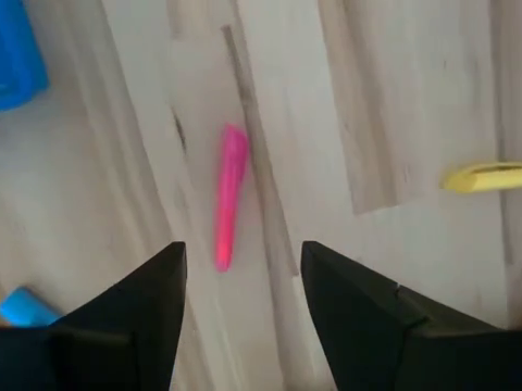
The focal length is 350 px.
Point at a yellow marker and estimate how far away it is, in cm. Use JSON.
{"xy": [506, 177], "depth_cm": 20.8}
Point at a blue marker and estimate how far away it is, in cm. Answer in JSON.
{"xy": [27, 307], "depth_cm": 21.2}
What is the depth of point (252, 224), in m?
0.218
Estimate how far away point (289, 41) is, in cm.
19.5
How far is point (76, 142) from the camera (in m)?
0.203
